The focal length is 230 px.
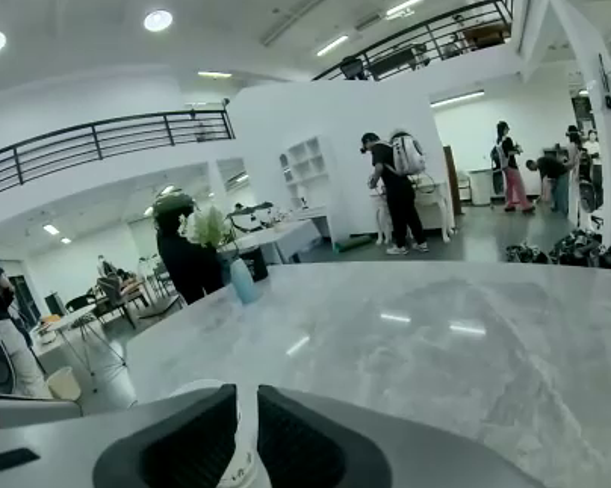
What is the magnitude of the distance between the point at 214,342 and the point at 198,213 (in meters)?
0.322

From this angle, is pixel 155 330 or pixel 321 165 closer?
pixel 155 330

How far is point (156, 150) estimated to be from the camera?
375.8 cm

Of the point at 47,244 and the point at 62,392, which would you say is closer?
the point at 62,392

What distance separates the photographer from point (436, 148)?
10.186 ft

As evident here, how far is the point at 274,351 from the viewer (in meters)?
0.365

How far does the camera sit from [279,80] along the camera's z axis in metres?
5.682

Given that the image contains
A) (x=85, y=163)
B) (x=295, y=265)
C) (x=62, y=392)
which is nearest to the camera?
(x=295, y=265)

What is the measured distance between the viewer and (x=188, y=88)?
14.717ft

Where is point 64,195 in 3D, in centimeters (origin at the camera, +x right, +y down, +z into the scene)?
(-382.2, -98.4, 244.7)

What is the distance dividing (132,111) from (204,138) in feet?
5.420

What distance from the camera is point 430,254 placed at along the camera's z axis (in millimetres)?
2630

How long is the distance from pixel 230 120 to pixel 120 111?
7.782 ft

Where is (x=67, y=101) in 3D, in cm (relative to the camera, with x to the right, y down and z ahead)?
(-404.8, -288.3, 247.5)

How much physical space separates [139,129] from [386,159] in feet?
14.315

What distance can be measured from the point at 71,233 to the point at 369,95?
19.675ft

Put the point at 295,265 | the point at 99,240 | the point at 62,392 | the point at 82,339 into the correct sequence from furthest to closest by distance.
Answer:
1. the point at 99,240
2. the point at 82,339
3. the point at 62,392
4. the point at 295,265

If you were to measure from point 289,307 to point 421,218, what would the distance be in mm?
3181

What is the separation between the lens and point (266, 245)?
5.063ft

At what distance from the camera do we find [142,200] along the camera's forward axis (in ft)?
14.171

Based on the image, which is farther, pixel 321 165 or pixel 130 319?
pixel 321 165

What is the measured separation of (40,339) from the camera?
2092 millimetres

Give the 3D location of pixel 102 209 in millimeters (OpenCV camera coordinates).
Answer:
(-4211, -910, 3652)
